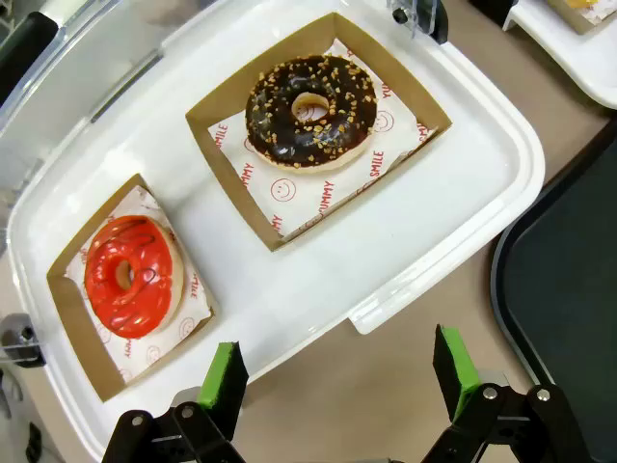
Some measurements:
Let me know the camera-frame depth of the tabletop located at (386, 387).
22.3 cm

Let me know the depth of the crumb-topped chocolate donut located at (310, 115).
23.7 cm

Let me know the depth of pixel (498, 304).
20.6 cm

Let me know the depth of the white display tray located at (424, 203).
22.8 cm

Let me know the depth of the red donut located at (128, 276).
24.5 cm

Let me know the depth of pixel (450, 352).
12.0 cm

